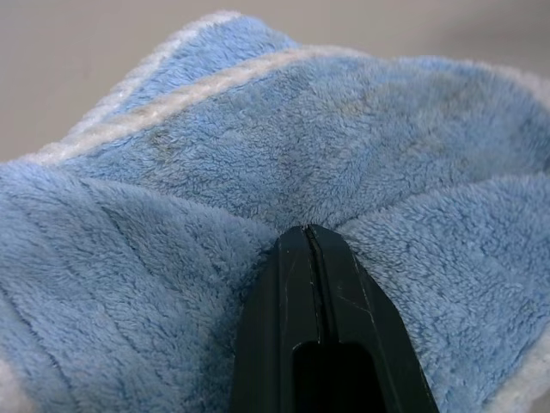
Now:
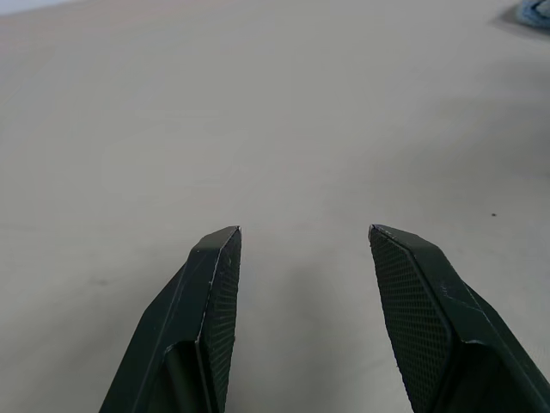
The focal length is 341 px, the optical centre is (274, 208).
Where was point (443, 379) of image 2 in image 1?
on the gripper
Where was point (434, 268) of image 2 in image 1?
on the gripper
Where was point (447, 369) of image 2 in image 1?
on the gripper
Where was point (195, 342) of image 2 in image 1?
on the gripper
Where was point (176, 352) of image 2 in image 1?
on the gripper
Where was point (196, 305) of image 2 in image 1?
on the gripper
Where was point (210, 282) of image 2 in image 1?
on the gripper
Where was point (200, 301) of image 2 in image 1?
on the gripper
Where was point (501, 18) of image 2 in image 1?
out of view
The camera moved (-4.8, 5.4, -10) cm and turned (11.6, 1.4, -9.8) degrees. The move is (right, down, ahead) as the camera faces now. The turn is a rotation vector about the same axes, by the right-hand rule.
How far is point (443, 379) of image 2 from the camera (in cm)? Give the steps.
Same point in image 1: it moves with the camera, so can't triangulate
Depth by eye ≈ 6.1 cm
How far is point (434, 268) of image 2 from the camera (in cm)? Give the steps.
Same point in image 1: it moves with the camera, so can't triangulate
Depth by eye ≈ 7.0 cm
